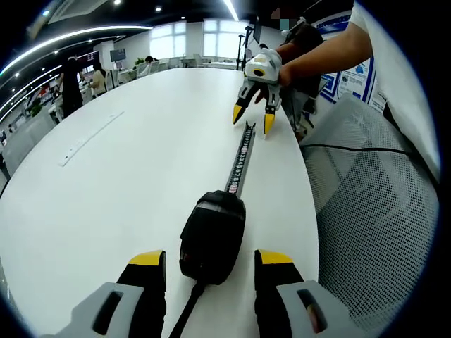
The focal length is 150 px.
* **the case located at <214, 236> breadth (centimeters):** 4.3
